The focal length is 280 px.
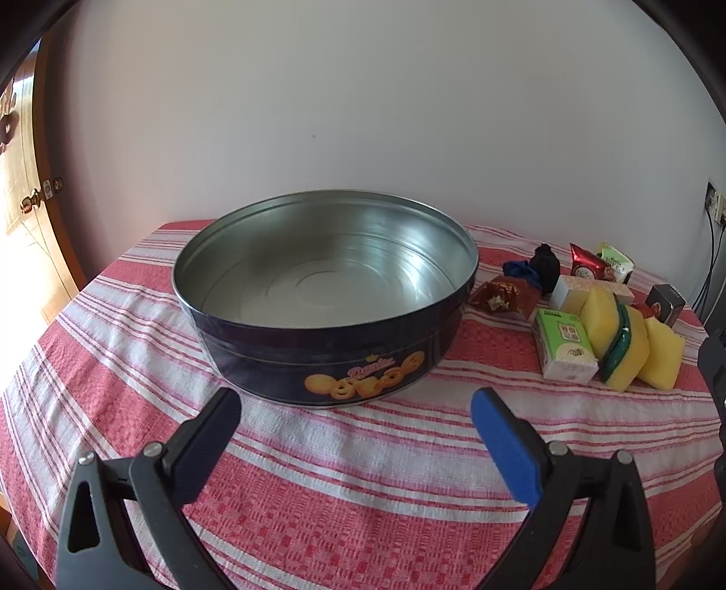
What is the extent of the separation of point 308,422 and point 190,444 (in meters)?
0.107

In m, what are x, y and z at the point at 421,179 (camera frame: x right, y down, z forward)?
(0.101, -0.198, 0.381)

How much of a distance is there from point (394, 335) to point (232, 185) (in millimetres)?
443

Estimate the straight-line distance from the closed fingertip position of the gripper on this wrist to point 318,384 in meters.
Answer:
0.037

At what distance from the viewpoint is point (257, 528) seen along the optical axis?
109 mm

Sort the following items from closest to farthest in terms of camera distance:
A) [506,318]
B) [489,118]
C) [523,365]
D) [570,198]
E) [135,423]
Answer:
[135,423], [523,365], [506,318], [489,118], [570,198]

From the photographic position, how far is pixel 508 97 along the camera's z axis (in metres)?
0.265

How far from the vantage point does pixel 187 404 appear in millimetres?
170

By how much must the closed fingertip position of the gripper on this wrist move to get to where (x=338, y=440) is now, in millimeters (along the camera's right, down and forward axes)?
(-10, 45, 26)

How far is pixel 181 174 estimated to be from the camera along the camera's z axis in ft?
1.380

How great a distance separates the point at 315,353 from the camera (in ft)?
0.471

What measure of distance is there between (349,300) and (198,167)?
0.413m

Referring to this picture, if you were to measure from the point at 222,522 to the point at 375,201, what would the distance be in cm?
35.1

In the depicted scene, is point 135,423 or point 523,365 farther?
point 523,365

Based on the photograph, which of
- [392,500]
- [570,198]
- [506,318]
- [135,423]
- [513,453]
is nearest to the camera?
[513,453]

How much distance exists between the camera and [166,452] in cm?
6.0

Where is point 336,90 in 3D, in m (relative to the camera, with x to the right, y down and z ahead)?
(-0.027, -0.318, 0.309)

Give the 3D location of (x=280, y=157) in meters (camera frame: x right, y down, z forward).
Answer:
(-0.120, -0.247, 0.389)

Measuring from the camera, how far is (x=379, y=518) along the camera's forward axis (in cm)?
11.8

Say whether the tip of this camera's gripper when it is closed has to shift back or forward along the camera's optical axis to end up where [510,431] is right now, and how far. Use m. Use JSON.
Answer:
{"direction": "back", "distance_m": 0.058}

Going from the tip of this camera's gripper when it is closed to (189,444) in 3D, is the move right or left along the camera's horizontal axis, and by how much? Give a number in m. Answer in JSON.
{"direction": "left", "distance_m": 0.050}

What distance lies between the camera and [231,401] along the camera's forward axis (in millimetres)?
95

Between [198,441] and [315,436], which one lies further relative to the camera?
[315,436]

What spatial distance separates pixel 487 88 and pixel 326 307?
0.377m

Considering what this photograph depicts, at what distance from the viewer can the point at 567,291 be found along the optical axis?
0.220 meters

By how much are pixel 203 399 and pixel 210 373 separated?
25 millimetres

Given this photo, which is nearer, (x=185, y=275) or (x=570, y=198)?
(x=185, y=275)
